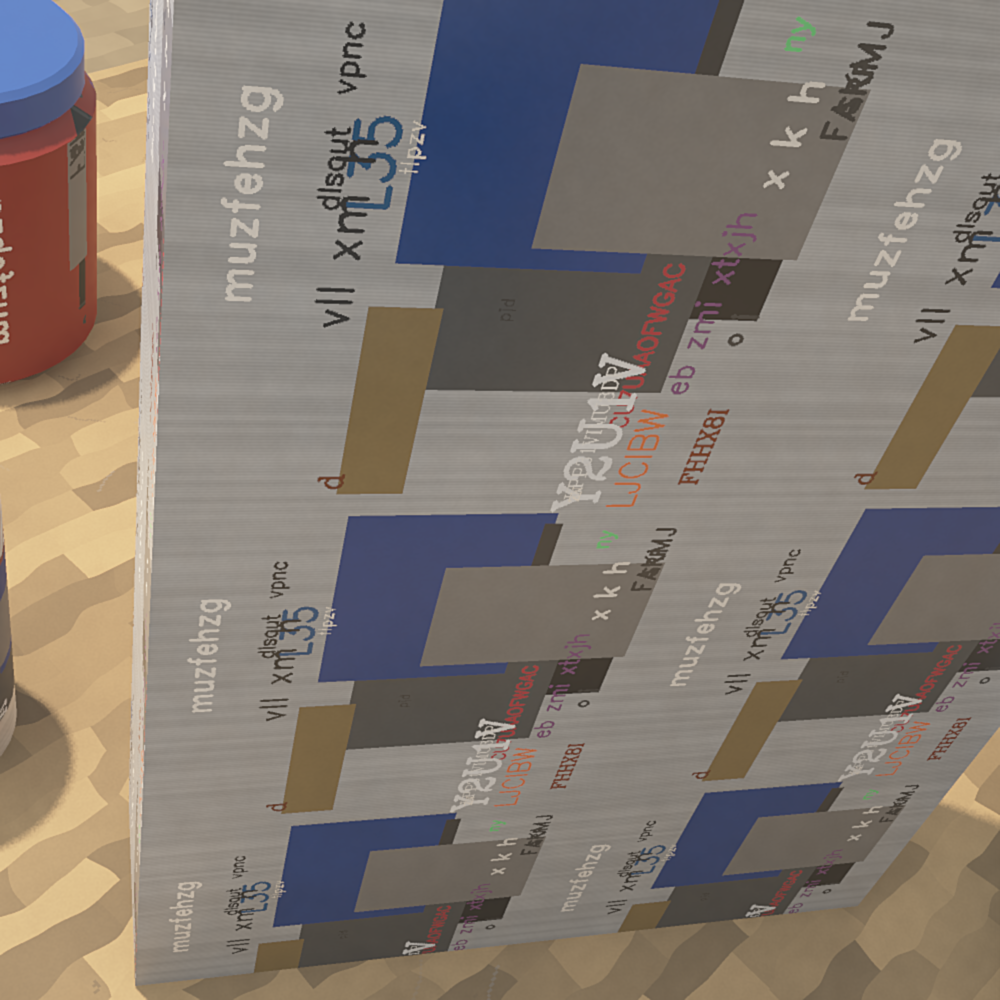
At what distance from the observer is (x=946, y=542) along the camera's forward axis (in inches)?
10.42

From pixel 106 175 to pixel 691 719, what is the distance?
1.246ft

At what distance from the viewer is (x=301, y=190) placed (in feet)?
0.578

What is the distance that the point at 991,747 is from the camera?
44.0 cm

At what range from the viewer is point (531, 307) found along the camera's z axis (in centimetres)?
19.9

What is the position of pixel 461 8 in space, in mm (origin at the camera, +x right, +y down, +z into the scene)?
(-5, -59, 163)

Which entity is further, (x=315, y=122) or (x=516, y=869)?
(x=516, y=869)

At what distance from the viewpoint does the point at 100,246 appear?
20.68 inches

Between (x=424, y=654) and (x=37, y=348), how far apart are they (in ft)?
0.838

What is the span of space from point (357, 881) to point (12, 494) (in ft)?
0.623

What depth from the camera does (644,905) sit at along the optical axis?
0.356m

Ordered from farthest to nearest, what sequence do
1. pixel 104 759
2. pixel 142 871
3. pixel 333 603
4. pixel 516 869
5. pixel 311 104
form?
pixel 104 759 → pixel 516 869 → pixel 142 871 → pixel 333 603 → pixel 311 104

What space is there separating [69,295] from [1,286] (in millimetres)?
29

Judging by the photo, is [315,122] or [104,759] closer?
[315,122]

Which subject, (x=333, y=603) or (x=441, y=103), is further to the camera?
(x=333, y=603)

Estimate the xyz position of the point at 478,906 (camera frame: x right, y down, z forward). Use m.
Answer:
(-0.005, 0.100, 0.336)

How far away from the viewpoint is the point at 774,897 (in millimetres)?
370

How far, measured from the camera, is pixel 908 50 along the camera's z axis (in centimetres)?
18.0

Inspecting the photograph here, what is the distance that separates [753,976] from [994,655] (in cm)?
12.1

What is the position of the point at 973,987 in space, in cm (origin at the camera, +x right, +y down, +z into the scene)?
(13.1, 13.5, 37.7)

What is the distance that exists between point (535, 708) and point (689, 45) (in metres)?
0.145

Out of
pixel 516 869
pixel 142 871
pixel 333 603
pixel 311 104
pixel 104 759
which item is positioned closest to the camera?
pixel 311 104

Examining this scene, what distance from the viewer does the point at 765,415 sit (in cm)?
22.7
